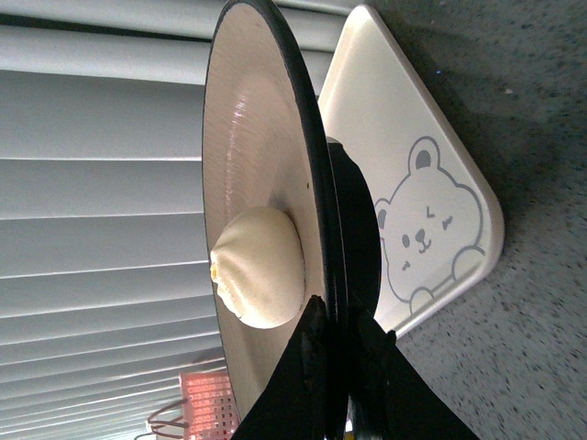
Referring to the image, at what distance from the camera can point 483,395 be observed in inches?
8.04

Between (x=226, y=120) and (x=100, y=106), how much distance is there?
0.217m

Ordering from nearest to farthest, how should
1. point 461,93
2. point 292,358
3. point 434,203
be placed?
point 292,358, point 461,93, point 434,203

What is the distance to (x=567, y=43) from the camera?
0.508 feet

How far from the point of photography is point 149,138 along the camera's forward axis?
39.0 cm

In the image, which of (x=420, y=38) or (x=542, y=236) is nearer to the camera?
(x=542, y=236)

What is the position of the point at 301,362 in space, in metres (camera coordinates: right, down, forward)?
(0.002, 0.028, 0.072)

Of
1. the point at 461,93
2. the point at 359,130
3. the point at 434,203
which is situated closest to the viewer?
the point at 461,93

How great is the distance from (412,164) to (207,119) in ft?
0.460

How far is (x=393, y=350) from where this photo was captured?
2.88 inches

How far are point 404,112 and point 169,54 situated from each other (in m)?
0.206

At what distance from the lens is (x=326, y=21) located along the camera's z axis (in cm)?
32.3

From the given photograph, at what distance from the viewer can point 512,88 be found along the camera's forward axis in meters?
0.180

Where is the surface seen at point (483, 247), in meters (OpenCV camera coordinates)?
(0.102, 0.013, 0.194)

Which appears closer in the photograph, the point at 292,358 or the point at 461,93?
the point at 292,358

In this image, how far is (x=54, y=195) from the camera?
0.442m

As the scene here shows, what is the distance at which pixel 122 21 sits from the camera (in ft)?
0.908

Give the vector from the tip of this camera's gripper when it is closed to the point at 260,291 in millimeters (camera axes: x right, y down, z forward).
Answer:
(-22, 6, 55)

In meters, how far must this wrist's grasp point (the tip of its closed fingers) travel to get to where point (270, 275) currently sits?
0.058

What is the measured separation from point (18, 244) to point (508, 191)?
0.611m

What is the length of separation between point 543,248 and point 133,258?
56.9cm

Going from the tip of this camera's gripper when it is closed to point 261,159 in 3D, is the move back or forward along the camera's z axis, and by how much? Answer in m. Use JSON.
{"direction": "forward", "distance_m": 0.097}

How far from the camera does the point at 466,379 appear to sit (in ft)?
0.710

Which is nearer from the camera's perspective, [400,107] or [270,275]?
[270,275]

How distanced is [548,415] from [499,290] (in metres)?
0.060

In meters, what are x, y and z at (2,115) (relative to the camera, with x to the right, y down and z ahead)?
(-0.270, -0.101, 0.335)

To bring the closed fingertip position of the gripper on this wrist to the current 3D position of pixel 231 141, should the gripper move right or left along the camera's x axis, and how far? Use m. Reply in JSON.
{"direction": "left", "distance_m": 0.046}
